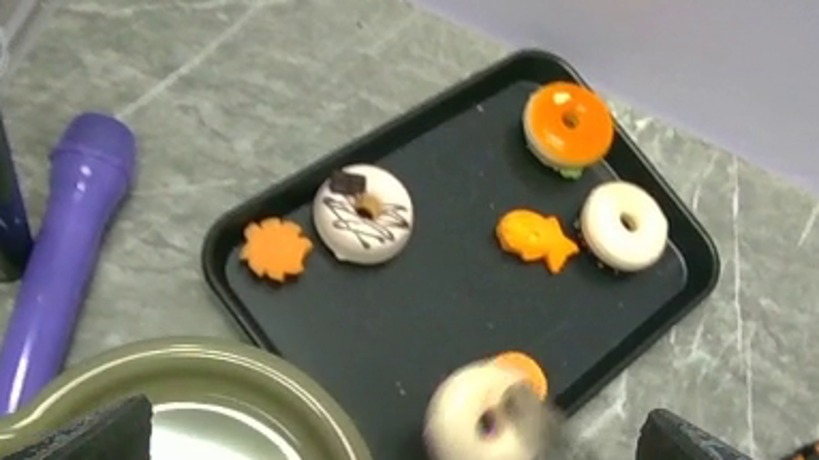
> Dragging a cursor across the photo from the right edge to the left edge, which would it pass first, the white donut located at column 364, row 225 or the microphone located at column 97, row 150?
The white donut
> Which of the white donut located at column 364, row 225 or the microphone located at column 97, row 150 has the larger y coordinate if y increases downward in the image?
The white donut
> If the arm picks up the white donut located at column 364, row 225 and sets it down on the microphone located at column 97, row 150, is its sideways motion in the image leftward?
Yes
